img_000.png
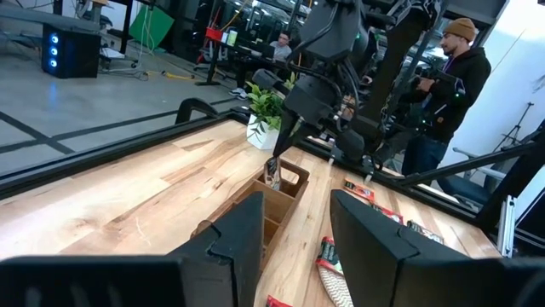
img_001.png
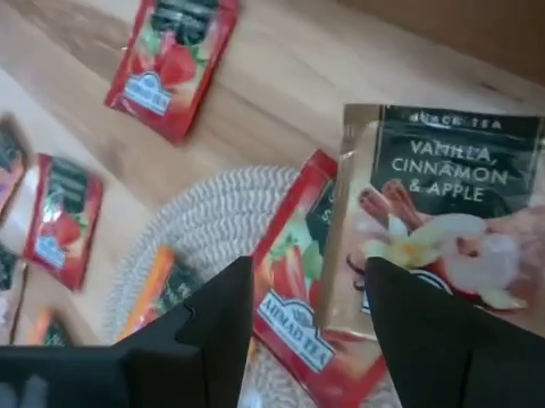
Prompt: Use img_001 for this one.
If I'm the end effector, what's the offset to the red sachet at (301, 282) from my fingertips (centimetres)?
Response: Left: 0.1 cm / down: 1.8 cm / forward: 2.1 cm.

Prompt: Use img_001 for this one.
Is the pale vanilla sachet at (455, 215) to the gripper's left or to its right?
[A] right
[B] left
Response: [A] right

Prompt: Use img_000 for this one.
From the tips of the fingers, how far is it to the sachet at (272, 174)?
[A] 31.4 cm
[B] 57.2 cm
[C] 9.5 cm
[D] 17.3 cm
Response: [A] 31.4 cm

